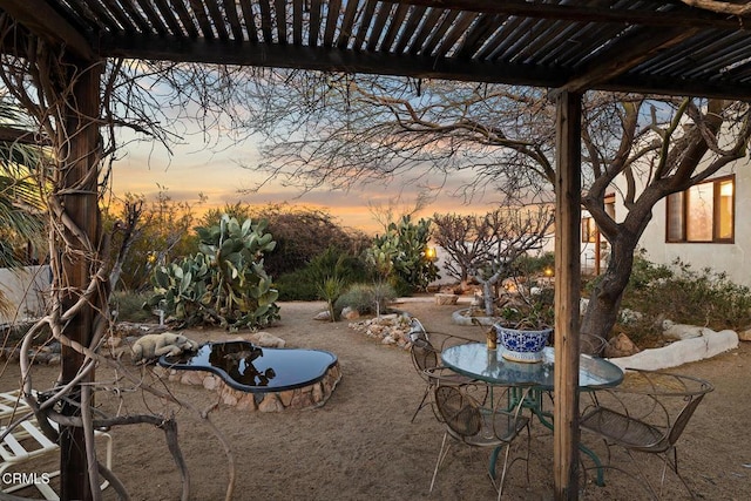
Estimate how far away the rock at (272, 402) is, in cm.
400.8
